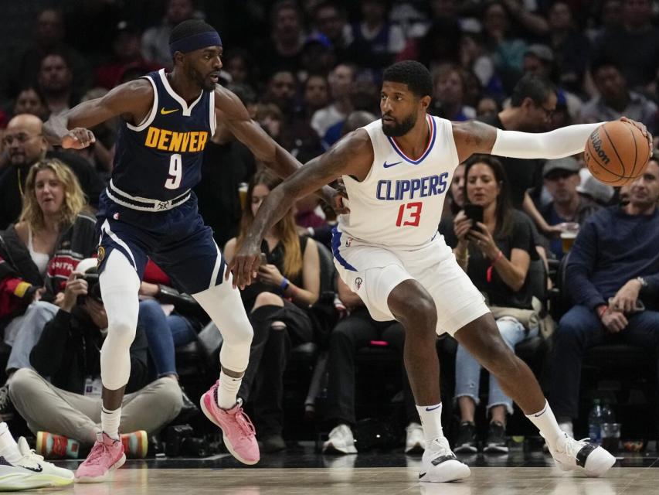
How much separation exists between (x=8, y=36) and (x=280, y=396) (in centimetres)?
1124

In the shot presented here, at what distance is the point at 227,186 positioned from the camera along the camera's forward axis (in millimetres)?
18095

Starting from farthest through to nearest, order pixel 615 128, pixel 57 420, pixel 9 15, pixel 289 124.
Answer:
pixel 9 15 > pixel 289 124 > pixel 57 420 > pixel 615 128

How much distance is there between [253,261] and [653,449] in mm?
4822

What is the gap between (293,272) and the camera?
16.4m

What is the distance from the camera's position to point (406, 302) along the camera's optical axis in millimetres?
11429

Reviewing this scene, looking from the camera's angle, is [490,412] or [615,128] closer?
[615,128]

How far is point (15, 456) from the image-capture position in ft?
37.7

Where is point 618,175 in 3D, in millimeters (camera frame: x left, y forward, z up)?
(-1383, 11748, 342)

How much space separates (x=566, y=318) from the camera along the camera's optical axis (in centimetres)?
1565

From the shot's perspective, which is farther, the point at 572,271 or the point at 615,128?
the point at 572,271

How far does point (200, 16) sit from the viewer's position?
25.2 meters

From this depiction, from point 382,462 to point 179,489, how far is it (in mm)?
2719

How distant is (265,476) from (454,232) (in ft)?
12.1

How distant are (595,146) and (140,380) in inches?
180

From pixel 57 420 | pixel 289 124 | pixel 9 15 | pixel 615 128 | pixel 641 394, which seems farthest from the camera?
pixel 9 15

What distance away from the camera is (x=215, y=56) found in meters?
12.2

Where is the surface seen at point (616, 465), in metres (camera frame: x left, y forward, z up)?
(-1.51, 12.93, -1.15)

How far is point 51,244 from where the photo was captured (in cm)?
1669

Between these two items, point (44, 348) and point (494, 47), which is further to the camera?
point (494, 47)

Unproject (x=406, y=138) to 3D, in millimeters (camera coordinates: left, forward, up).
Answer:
(-376, 11952, 532)

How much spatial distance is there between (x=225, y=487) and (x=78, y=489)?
69 centimetres

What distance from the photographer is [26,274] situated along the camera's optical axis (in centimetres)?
1650
